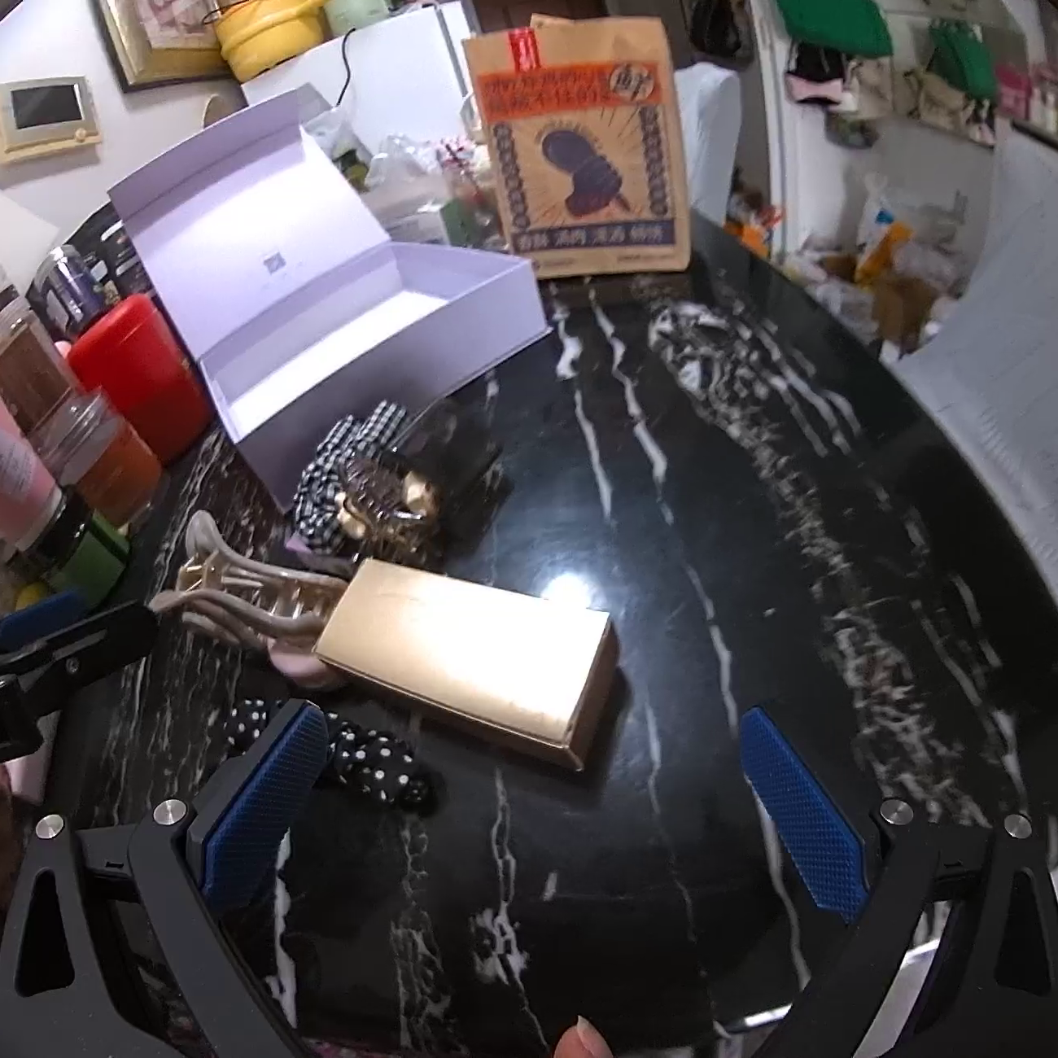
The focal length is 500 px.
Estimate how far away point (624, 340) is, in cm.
31.3
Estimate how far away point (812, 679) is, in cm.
16.1
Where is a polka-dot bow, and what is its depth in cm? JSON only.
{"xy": [373, 762], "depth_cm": 15.9}
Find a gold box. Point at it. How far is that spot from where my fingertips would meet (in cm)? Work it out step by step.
Where the fingertips would meet: pixel (538, 693), depth ≈ 12.9 cm
Gold box: pixel (471, 652), depth ≈ 15.5 cm
Ahead = object depth - fingertip depth = 15.5 - 12.9 = 2.6 cm
Right of the fingertips ≈ -2.1 cm
Down from the fingertips ≈ -0.6 cm
Distance = √(ahead² + right² + down²) = √(2.6² + (-2.1)² + (-0.6)²) = 3.4 cm
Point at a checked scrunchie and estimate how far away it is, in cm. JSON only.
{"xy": [321, 488], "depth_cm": 21.4}
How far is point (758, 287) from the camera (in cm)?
33.3
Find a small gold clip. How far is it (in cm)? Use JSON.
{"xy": [390, 497], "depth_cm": 20.8}
